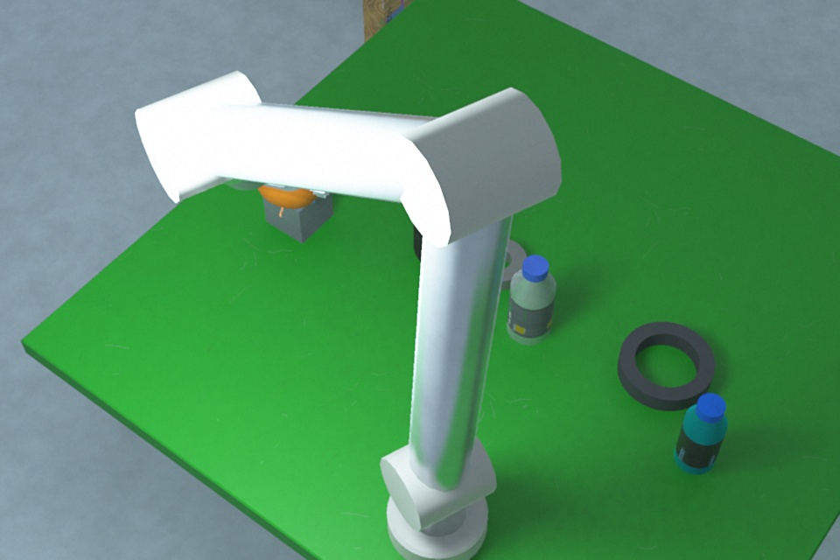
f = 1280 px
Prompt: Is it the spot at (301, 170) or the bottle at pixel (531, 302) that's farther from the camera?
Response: the bottle at pixel (531, 302)

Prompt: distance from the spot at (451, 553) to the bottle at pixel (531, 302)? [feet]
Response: 1.0 ft

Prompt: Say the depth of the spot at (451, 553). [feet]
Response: 4.4 ft

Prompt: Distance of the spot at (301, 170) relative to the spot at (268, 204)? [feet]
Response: 2.2 ft

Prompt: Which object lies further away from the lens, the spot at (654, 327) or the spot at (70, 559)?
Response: the spot at (70, 559)

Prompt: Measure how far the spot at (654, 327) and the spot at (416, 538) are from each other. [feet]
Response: 1.3 ft

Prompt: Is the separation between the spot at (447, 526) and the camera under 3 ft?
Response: nope

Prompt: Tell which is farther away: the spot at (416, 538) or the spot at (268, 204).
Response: the spot at (268, 204)

